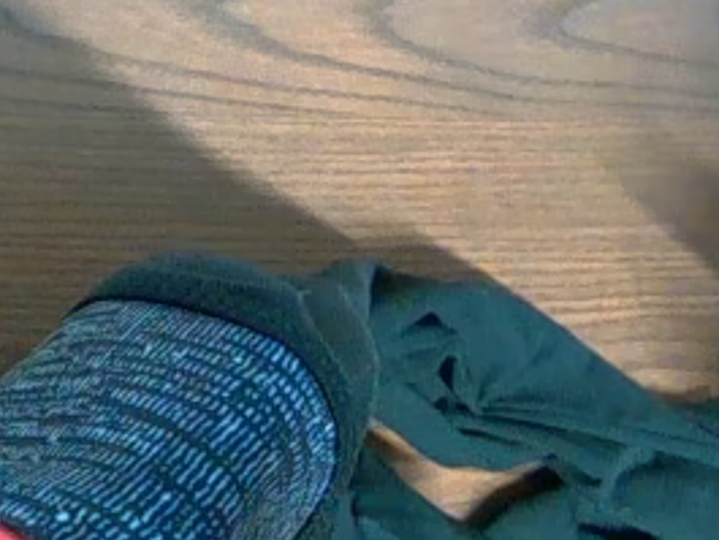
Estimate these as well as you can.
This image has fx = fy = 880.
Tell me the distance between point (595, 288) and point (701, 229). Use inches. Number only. 3.3
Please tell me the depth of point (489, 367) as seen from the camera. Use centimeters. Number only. 41.3
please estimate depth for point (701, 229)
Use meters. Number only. 0.532
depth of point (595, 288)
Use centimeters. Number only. 48.8
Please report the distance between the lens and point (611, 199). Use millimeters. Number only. 511
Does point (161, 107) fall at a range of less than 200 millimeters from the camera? Nope.
